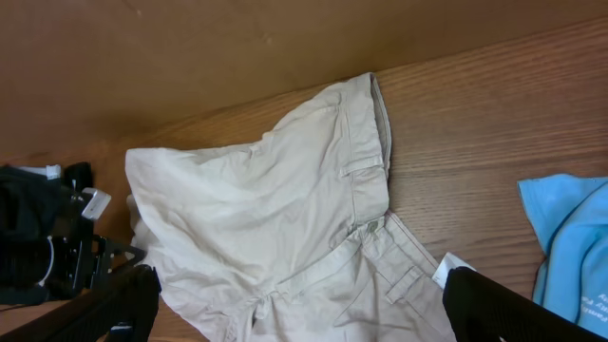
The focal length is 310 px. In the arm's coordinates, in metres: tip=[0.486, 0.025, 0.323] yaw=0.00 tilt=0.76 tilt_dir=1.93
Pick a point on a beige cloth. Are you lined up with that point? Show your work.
Beige cloth: at (288, 261)
Where the gripper would land if it went straight down: (385, 262)
Error right in the picture ≈ -0.135 m
Error up in the picture ≈ 0.000 m
Picture right, in the arm's axes = (cos(yaw), sin(yaw)) = (cos(0.00), sin(0.00)) = (1.000, 0.000)
Picture up, in the arm's axes = (-sin(yaw), cos(yaw)) = (0.000, 1.000)
Move = error right * picture right + error up * picture up = -0.135 * (1.000, 0.000) + 0.000 * (0.000, 1.000) = (-0.135, 0.000) m
Goal = tip + move = (0.486, 0.025) + (-0.135, 0.000) = (0.351, 0.025) m
Distance to move = sqrt((-0.135)^2 + 0.000^2) = 0.135 m
Lined up (within 0.02 m)? 0.135 >= 0.02, so no
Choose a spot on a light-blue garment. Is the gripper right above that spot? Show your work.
Light-blue garment: at (564, 199)
Where the gripper would land if it went straight down: (385, 262)
Error right in the picture ≈ 0.200 m
Error up in the picture ≈ 0.070 m
Picture right, in the arm's axes = (cos(yaw), sin(yaw)) = (cos(0.00), sin(0.00)) = (1.000, 0.000)
Picture up, in the arm's axes = (-sin(yaw), cos(yaw)) = (0.000, 1.000)
Move = error right * picture right + error up * picture up = 0.200 * (1.000, 0.000) + 0.070 * (0.000, 1.000) = (0.200, 0.070) m
Goal = tip + move = (0.486, 0.025) + (0.200, 0.070) = (0.686, 0.095) m
Distance to move = sqrt(0.200^2 + 0.070^2) = 0.212 m
Lined up (within 0.02 m)? 0.212 >= 0.02, so no
